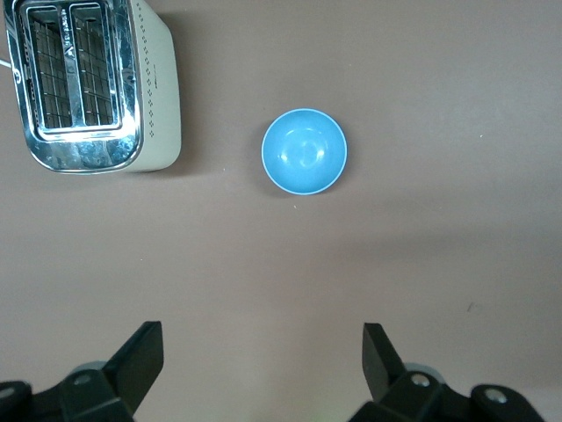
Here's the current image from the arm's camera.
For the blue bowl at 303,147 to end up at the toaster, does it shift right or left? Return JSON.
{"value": "left"}

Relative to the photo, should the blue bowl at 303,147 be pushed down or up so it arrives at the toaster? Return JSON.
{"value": "up"}

